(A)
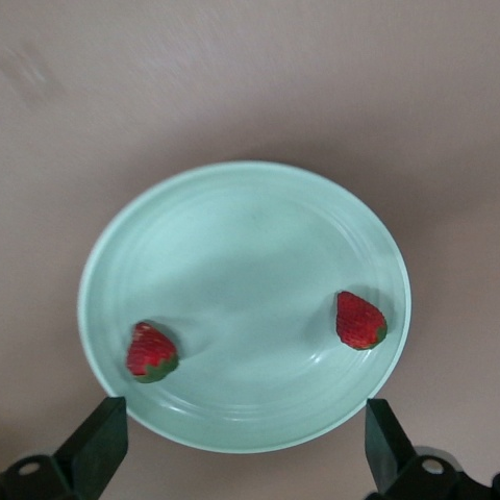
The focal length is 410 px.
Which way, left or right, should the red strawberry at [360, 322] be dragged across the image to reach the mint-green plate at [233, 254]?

Left.

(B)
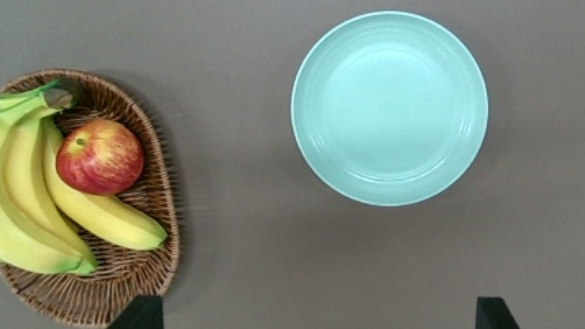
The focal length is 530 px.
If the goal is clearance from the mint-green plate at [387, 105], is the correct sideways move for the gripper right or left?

Left.

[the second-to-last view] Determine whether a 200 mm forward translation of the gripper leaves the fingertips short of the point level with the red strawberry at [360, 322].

Nope.

